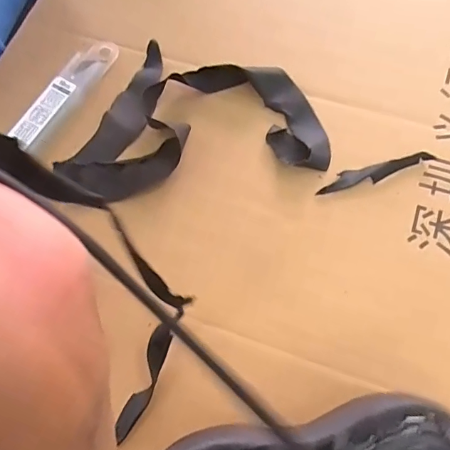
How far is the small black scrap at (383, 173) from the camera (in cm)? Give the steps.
Endpoints: (321, 188), (436, 159)
True size ≈ 7.7 cm
Size in pixels = √((436 - 321)² + (188 - 159)²) = 119 px
Focal length ≈ 450 px
Depth = focal length · true size / size in pixels = 450 · 7.7 / 119 = 29.1 cm
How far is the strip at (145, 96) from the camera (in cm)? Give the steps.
Endpoints: (52, 167), (323, 127)
True size ≈ 18.7 cm
Size in pixels = √((323 - 52)² + (167 - 127)²) = 274 px
Depth = focal length · true size / size in pixels = 450 · 18.7 / 274 = 30.7 cm
